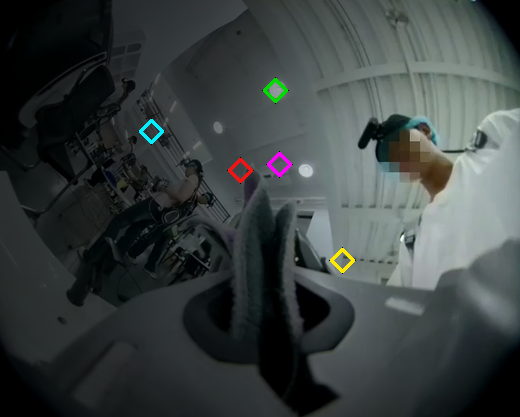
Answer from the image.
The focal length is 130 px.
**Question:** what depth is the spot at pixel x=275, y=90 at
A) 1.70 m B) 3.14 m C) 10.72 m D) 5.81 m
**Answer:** B) 3.14 m

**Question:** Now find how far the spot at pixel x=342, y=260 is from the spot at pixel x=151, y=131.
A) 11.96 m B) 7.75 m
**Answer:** B) 7.75 m

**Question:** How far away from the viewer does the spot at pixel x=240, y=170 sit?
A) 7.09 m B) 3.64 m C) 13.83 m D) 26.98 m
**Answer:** A) 7.09 m

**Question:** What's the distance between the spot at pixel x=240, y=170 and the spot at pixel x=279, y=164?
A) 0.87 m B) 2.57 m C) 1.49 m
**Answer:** B) 2.57 m

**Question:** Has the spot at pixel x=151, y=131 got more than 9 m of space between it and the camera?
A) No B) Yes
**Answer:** A) No

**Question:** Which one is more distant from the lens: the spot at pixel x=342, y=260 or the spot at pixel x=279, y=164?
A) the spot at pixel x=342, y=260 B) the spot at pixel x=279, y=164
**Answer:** B) the spot at pixel x=279, y=164

